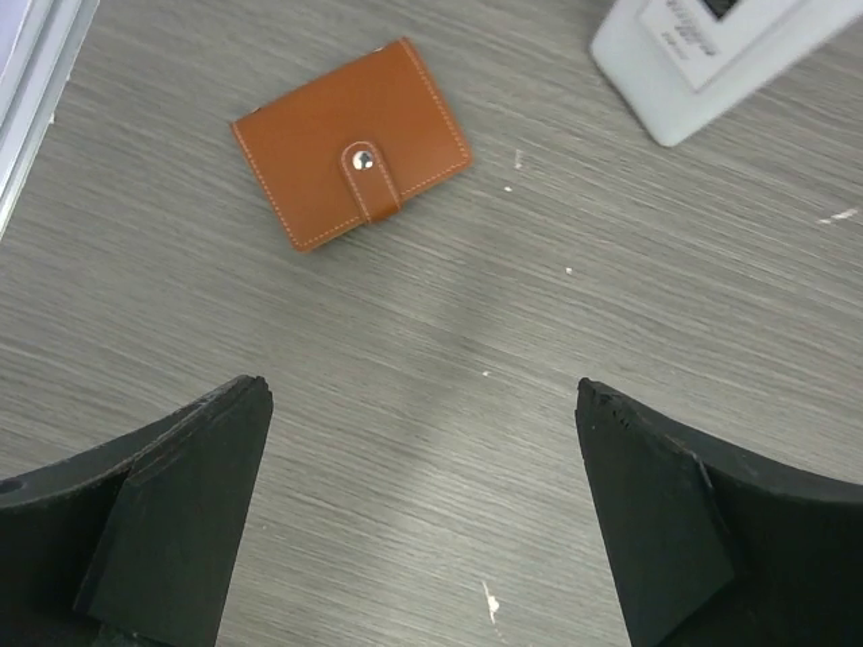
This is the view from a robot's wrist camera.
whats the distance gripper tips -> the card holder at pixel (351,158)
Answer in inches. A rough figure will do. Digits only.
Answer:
6
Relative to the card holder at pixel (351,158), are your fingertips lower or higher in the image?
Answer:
lower
